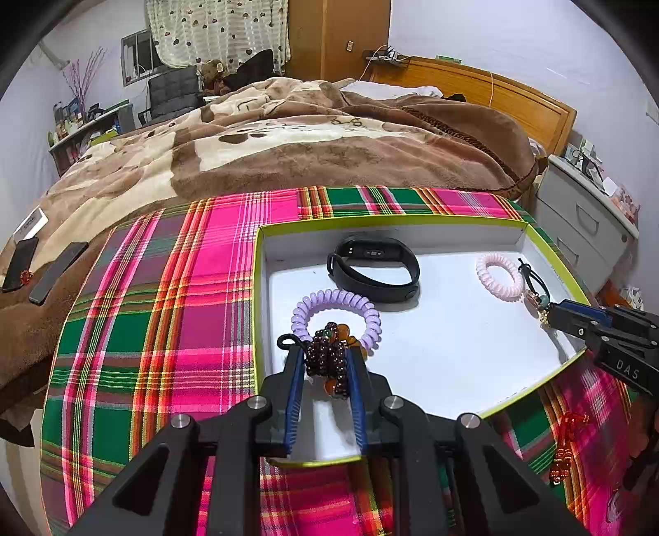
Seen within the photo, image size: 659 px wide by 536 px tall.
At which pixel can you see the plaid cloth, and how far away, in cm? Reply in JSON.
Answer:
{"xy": [165, 330], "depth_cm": 15.1}

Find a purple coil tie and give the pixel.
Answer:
(336,316)

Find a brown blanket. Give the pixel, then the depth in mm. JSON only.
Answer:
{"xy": [309, 140], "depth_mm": 541}

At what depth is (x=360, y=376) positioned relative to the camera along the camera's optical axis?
9.5 cm

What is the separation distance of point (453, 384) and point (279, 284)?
0.449 ft

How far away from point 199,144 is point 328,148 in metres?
0.35

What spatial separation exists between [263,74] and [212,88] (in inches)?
17.96

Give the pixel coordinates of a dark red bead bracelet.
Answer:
(328, 361)

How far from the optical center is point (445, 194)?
0.967ft

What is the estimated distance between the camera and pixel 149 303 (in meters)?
0.16

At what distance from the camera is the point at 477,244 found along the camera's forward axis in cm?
21.7

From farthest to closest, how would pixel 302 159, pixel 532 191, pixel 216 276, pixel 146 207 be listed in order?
pixel 532 191, pixel 302 159, pixel 146 207, pixel 216 276

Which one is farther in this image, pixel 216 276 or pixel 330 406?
pixel 216 276

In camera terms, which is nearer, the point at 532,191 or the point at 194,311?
the point at 194,311

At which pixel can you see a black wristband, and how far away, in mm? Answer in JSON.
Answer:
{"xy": [373, 268], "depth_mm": 194}

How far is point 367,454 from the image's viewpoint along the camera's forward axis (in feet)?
0.21

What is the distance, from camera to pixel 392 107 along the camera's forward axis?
808 mm

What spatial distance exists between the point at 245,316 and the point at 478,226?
0.721 feet

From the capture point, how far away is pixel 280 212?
24.3 centimetres

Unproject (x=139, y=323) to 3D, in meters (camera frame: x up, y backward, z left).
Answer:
(-0.027, -0.152, 0.141)

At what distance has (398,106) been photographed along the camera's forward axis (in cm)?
80.4

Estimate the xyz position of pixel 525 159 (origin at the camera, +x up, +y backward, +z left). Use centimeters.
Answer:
(40.5, -53.3, -62.8)

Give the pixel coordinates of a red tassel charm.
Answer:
[568, 445]
